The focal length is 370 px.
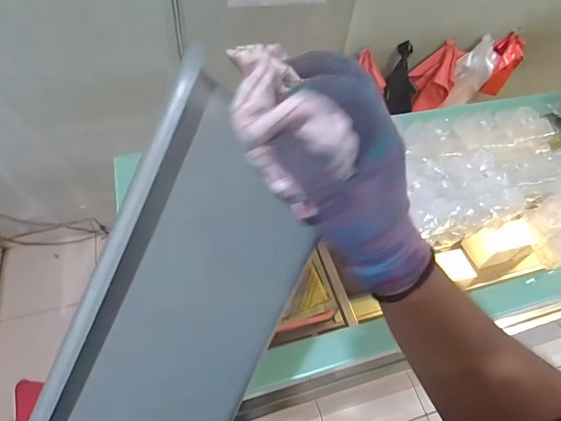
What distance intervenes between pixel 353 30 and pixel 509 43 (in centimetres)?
67.8

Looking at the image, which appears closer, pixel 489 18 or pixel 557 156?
pixel 557 156

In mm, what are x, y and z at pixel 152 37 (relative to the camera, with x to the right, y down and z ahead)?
(-381, -517, 1109)

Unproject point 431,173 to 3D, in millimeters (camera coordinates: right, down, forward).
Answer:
(331, -81, 817)

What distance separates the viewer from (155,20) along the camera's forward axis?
3.548ft

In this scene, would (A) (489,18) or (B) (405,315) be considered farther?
(A) (489,18)

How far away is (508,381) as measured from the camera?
29.4 cm

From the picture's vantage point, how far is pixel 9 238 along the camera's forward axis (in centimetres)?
153.9

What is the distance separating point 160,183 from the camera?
0.760 ft

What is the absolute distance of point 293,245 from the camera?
0.922 feet

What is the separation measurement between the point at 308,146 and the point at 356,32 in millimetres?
1241

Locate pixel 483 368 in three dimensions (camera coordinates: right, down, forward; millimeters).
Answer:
(158, 123, 293)

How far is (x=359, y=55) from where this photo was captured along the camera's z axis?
4.457 ft

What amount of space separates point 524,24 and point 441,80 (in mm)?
414

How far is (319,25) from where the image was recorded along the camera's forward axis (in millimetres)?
1213

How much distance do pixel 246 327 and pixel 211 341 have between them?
2.7cm

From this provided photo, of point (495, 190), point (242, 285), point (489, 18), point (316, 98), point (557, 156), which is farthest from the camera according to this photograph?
point (489, 18)

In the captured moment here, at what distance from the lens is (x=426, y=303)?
1.020 feet

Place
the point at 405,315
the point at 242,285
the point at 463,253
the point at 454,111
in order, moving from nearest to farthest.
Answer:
the point at 242,285
the point at 405,315
the point at 454,111
the point at 463,253

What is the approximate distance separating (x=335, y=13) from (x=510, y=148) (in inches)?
28.98

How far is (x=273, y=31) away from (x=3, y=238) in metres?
1.388

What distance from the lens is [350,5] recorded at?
1.226m

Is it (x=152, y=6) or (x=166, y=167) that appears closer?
(x=166, y=167)
